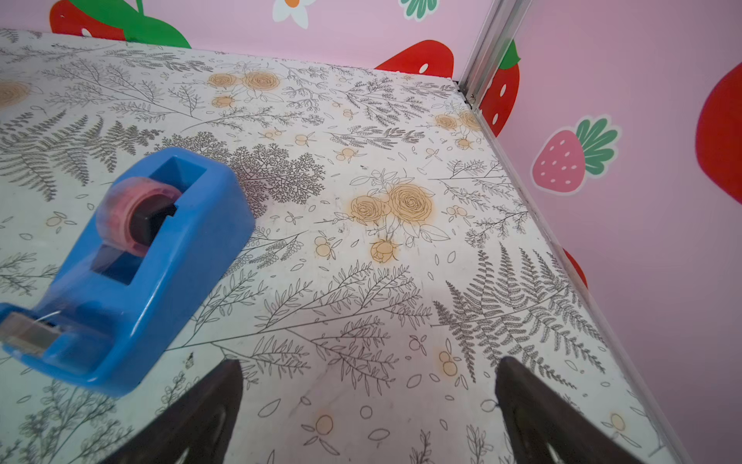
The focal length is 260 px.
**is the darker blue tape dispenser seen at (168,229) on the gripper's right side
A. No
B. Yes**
A

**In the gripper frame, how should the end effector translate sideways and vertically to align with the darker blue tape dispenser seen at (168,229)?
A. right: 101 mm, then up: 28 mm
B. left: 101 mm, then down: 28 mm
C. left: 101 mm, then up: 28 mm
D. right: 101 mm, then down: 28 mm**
C

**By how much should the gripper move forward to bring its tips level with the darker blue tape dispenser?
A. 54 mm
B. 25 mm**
A

